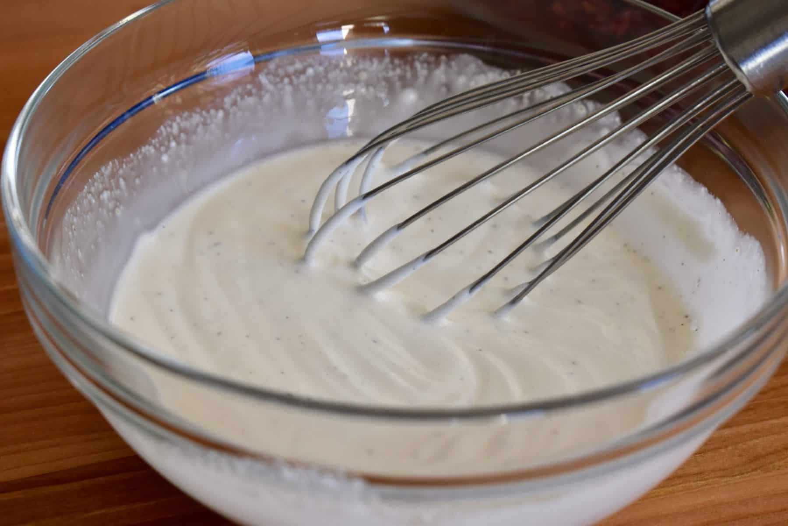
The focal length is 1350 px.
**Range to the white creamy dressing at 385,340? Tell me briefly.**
The camera sees the white creamy dressing at 385,340 at a depth of 0.312 m.

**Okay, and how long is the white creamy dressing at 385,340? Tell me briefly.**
Tip to tip, the white creamy dressing at 385,340 measures about 0.155 m.

